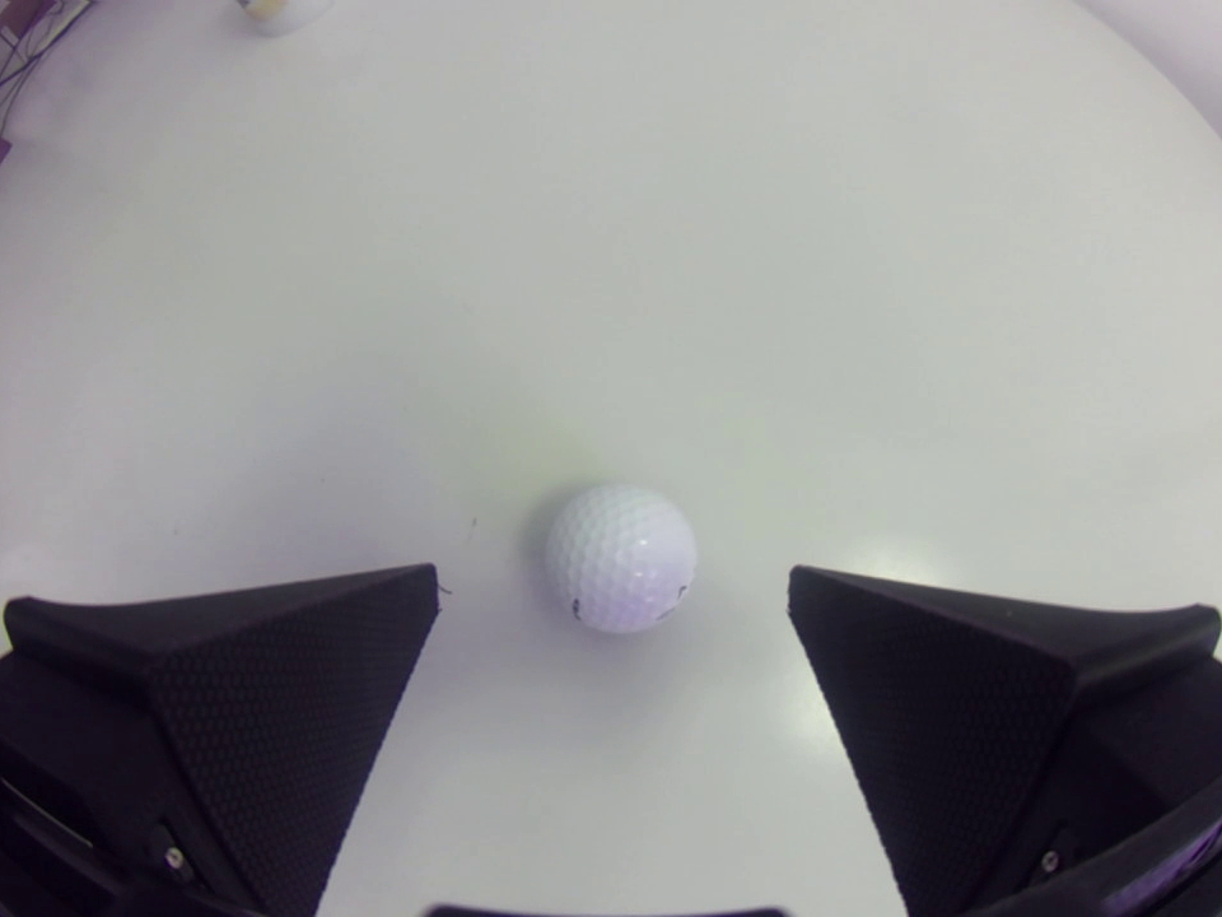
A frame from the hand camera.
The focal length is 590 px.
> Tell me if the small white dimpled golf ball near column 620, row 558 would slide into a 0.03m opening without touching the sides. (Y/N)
N
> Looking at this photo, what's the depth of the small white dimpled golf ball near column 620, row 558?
Maybe 15.0cm.
